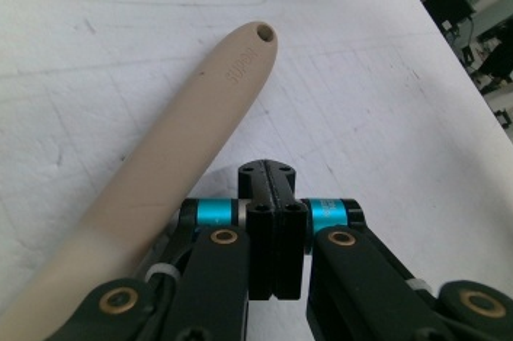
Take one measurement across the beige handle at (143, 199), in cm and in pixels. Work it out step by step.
Real size ≈ 1.6 cm
Endpoints: (114, 177), (169, 220)
Size in the image = √((169 − 114)² + (220 − 177)²) = 70 px
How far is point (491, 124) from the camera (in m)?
0.37
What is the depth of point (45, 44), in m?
0.09
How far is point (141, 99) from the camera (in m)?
0.10
